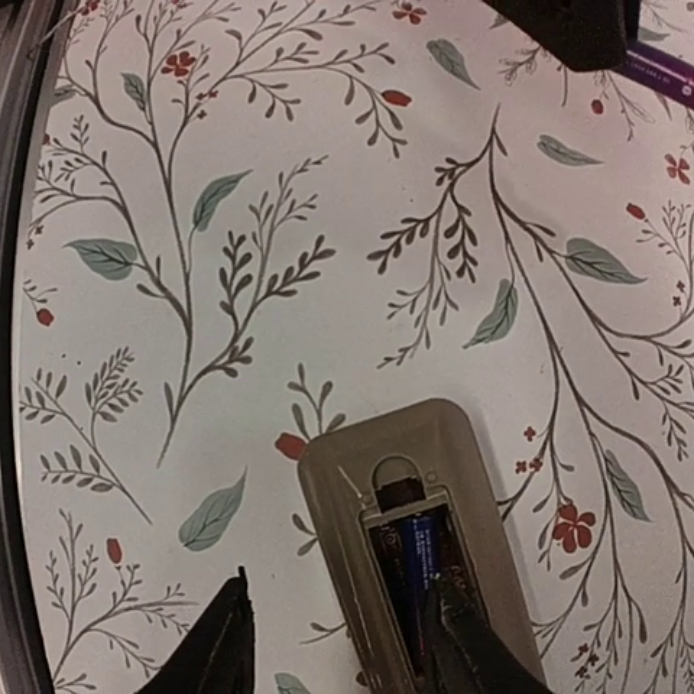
Operator: whats the distance gripper tips -> the purple battery @ (651,65)
1) 135 mm
2) 199 mm
Robot: 1
Operator: The floral cloth @ (320,216) — how much sideways and how much up or down to line up?
1) left by 4 mm, down by 57 mm
2) left by 4 mm, up by 57 mm
Robot: 2
Operator: how far ahead along the gripper direction is the floral cloth @ (320,216)
1) 260 mm
2) 164 mm
3) 65 mm
4) 103 mm
Robot: 4
